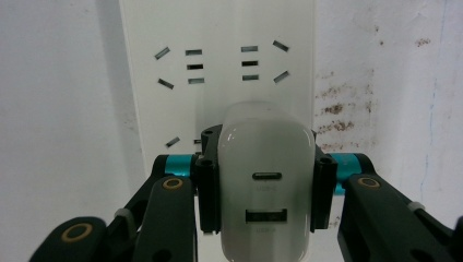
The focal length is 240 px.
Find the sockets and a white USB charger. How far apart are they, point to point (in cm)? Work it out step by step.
Sockets: at (218, 66), depth: about 10.8 cm
White USB charger: at (265, 185), depth: about 7.7 cm
Offset across the image: about 5.0 cm
Depth offset = 10.8 - 7.7 = 3.1 cm
Total distance = sqrt(offset across the image^2 + depth offset^2) = sqrt(5.0^2 + 3.1^2) = 5.9 cm
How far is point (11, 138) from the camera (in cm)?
14.5
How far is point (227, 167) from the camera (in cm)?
7.6
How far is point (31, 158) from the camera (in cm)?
14.8
